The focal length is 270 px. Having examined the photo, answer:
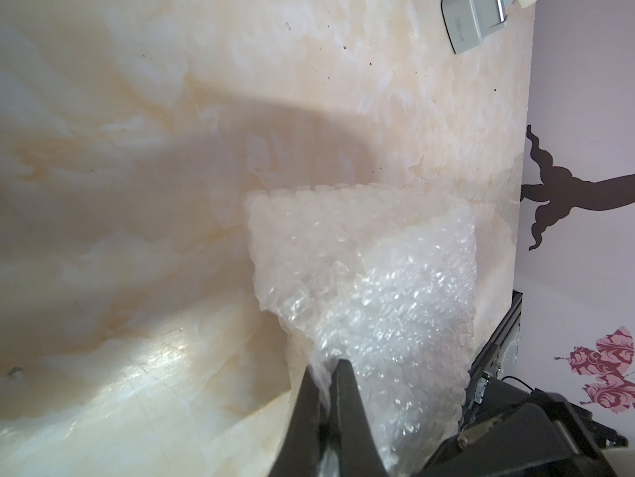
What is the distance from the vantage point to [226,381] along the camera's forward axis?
0.132 metres

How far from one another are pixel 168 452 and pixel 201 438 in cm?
1.4

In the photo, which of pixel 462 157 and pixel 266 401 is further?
pixel 462 157

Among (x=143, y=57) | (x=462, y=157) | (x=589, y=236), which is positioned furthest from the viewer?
(x=589, y=236)

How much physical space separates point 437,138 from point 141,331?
26.9 cm

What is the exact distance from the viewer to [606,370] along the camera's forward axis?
0.534m

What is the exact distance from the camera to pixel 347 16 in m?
0.158

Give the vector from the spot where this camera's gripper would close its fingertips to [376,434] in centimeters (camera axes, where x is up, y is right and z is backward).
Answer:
(-2.5, 2.2, -1.2)

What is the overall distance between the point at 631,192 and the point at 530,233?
0.529 ft

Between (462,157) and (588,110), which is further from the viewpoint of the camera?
(588,110)

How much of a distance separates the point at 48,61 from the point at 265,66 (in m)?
0.077

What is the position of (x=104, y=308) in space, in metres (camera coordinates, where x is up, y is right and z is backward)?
(-0.023, -0.075, -0.096)

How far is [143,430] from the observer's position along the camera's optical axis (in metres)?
0.110

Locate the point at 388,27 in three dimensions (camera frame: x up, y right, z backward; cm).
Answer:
(14.2, 5.1, -18.6)

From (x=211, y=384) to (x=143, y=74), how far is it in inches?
4.87

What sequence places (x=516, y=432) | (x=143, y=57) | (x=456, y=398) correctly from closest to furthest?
(x=143, y=57), (x=516, y=432), (x=456, y=398)

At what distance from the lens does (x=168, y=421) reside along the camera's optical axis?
116mm

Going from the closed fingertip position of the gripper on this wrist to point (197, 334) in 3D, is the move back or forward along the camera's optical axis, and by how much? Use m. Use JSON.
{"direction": "forward", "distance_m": 0.023}

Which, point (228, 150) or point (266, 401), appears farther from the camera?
point (266, 401)

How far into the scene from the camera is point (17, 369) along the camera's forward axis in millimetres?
84

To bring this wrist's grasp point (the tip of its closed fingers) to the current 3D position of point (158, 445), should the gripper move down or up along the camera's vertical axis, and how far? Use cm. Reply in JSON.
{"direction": "down", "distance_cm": 3.3}

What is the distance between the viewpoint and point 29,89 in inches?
3.06

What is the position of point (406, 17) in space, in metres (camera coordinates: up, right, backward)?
(0.159, 0.069, -0.200)

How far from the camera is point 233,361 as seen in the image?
13.4 cm

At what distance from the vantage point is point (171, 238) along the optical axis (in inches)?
4.24

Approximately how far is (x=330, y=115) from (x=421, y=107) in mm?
116

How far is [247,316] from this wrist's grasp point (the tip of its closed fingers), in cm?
5.5
